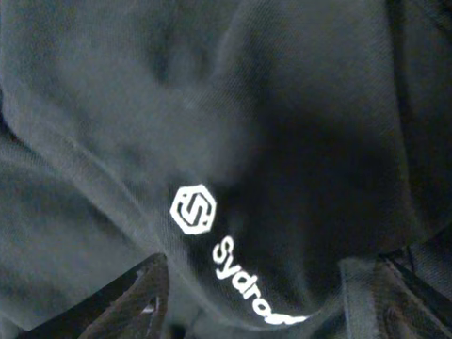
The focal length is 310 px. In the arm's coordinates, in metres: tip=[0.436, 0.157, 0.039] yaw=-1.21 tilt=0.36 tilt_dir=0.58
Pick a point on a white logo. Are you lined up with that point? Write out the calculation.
White logo: at (226, 250)
Spot straight below the gripper: (276, 247)
Gap right in the image ~ -0.021 m
Gap up in the image ~ -0.002 m
Image right, in the arm's axes = (cos(yaw), sin(yaw)) = (cos(-1.21), sin(-1.21)) = (0.353, -0.936)
Image up, in the arm's axes = (-sin(yaw), cos(yaw)) = (0.936, 0.353)
Move = gap right * image right + gap up * image up = -0.021 * (0.353, -0.936) + (-0.002) * (0.936, 0.353) = (-0.009, 0.019) m
Goal = tip + move = (0.436, 0.157) + (-0.009, 0.019) = (0.427, 0.176) m
Distance to move = sqrt((-0.009)**2 + 0.019**2) = 0.021 m
Lined up (within 0.02 m)? 0.021 >= 0.02, so no
